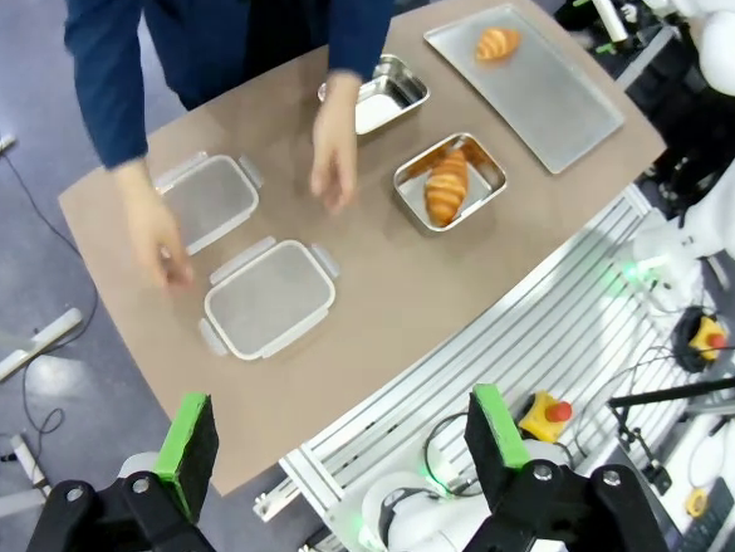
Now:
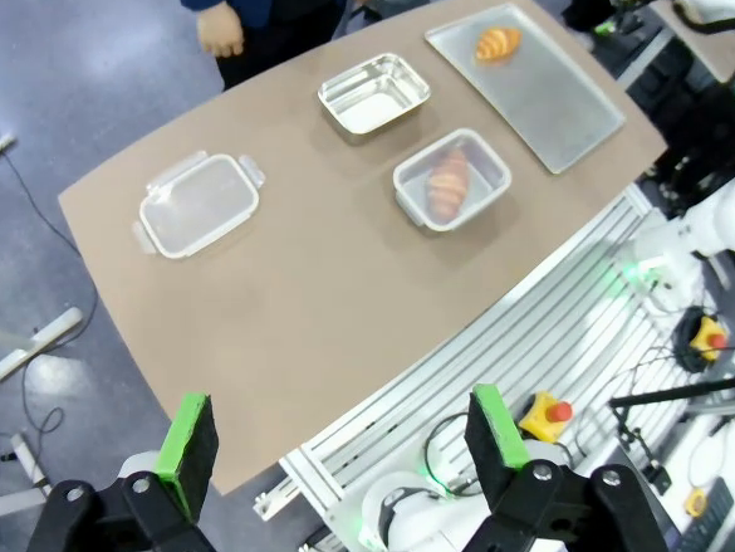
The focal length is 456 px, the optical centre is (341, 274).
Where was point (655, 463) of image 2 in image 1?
[655, 463]
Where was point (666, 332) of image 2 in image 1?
[665, 332]
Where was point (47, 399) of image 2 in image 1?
[47, 399]
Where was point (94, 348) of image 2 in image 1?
[95, 349]
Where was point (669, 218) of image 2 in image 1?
[668, 218]
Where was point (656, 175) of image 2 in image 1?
[655, 175]
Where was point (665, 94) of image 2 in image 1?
[664, 95]
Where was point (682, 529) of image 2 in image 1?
[683, 530]
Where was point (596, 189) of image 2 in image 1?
[595, 189]
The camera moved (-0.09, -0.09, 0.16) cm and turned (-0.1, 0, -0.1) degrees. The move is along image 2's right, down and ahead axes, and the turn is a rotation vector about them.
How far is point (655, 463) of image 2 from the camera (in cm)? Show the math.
Match in image 1: (655, 463)
Lens distortion: too large to triangulate
Depth by eye: about 76.2 cm
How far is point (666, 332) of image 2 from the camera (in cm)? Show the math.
Match in image 1: (665, 332)
Lens distortion: too large to triangulate
Depth by eye: about 88.6 cm
